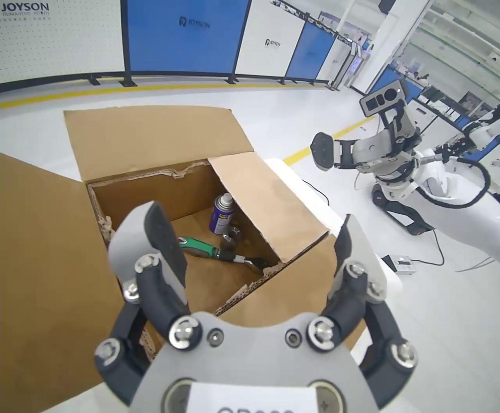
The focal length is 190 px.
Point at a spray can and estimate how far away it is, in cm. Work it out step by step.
Location: (223, 211)
Endpoints: (212, 211), (232, 215)
Apparent size = √((232 - 212)² + (215 - 211)²) = 20 px
Actual size ≈ 4.1 cm
Depth = focal length · actual size / apparent size = 190 · 4.1 / 20 = 38.9 cm
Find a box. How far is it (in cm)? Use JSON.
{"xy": [177, 157], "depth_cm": 32.0}
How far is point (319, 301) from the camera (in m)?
0.24
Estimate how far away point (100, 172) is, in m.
0.25
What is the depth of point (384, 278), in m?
0.08
